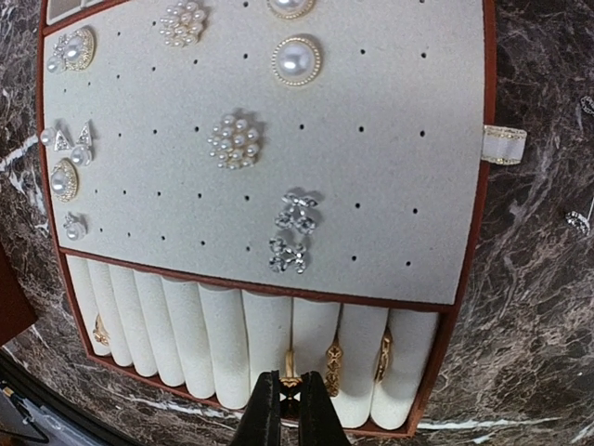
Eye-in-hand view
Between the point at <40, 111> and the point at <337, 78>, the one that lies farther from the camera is the point at <40, 111>.
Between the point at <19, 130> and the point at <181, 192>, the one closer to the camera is the point at <181, 192>.
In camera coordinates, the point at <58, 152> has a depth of 9.7 centimetres.
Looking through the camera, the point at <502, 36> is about 7.1 centimetres away.
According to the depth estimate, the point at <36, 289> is 16.7 centimetres from the camera.
